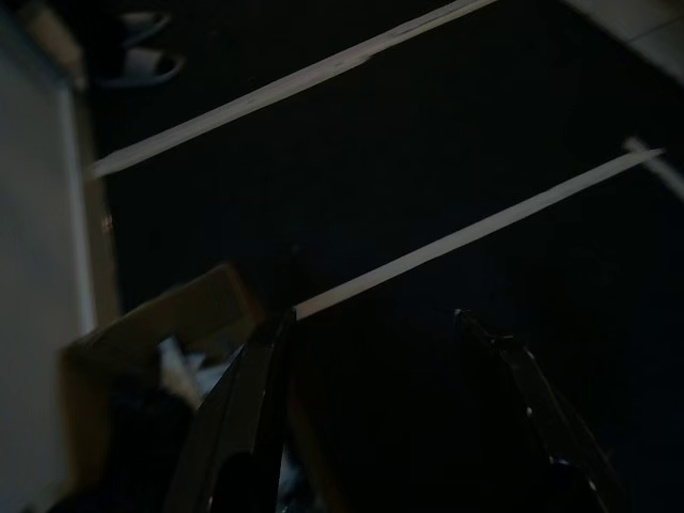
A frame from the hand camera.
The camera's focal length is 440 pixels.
### Depth estimate for the open cardboard box at column 160, row 354, please. Roughly is fine.
It's about 696 mm away.

### How much farther from the camera is pixel column 483, row 200 than pixel column 168, row 367? Roughly is fine.
The gap is 179 mm.

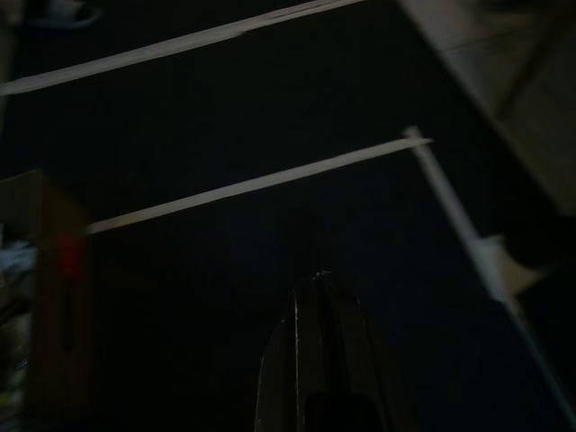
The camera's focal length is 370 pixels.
### Depth estimate for pixel column 375, row 262, please. Roughly is fine.
It's about 714 mm away.

